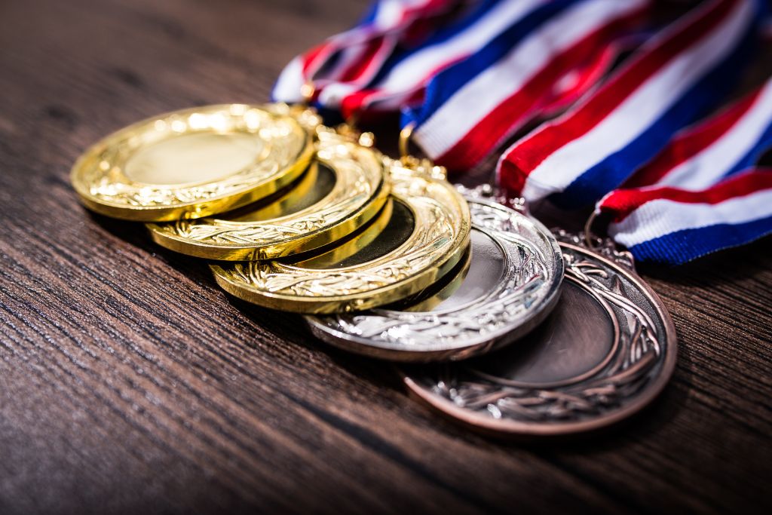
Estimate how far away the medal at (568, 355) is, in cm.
20.2
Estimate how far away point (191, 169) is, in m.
0.24
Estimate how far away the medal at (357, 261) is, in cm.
21.3
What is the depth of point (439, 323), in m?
0.20
